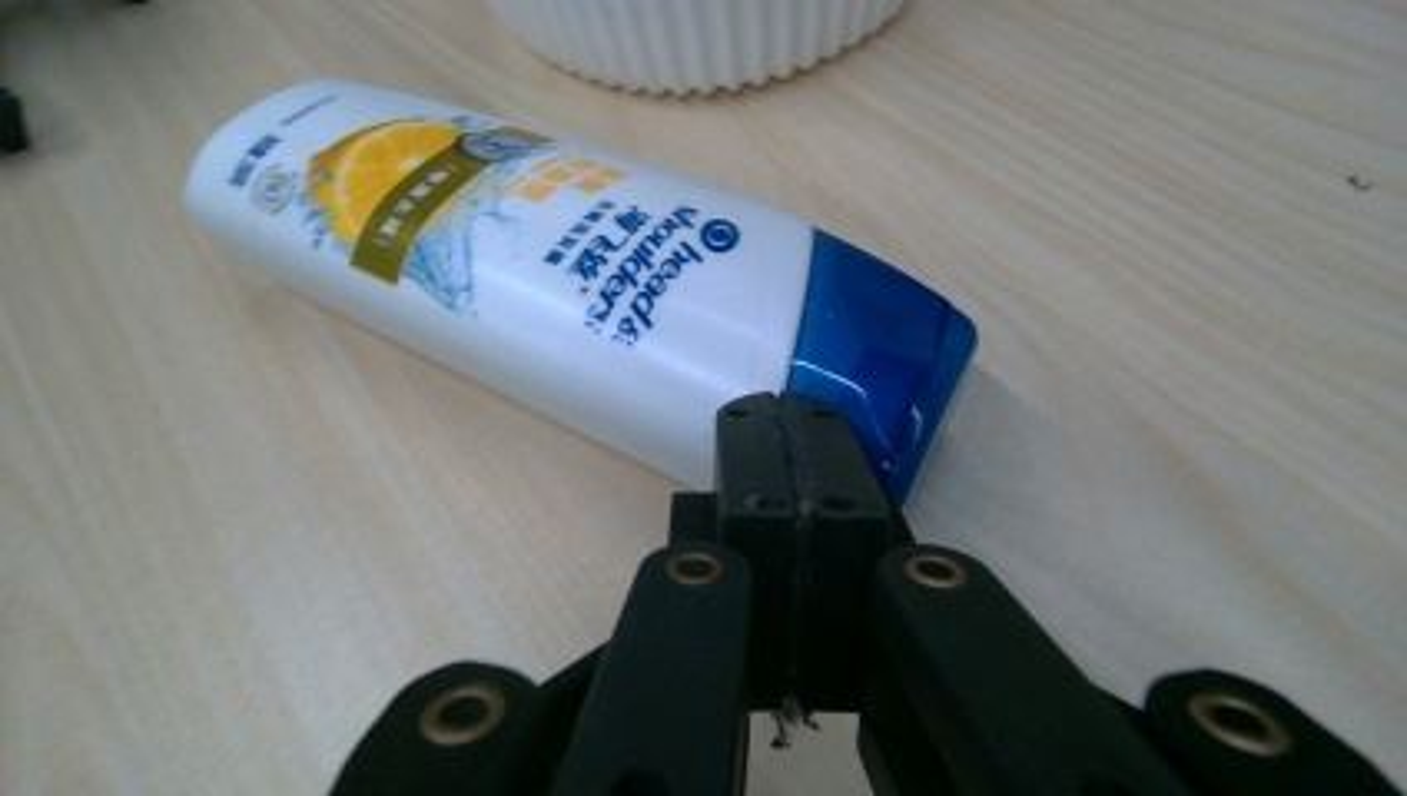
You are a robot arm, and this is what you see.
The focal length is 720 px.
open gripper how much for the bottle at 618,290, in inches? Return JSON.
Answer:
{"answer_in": 2.0}
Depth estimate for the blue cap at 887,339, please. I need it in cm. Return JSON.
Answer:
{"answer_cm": 11.5}
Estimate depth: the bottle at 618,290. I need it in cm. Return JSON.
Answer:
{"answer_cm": 12.4}
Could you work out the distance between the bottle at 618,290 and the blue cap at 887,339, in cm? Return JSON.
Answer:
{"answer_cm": 4.6}
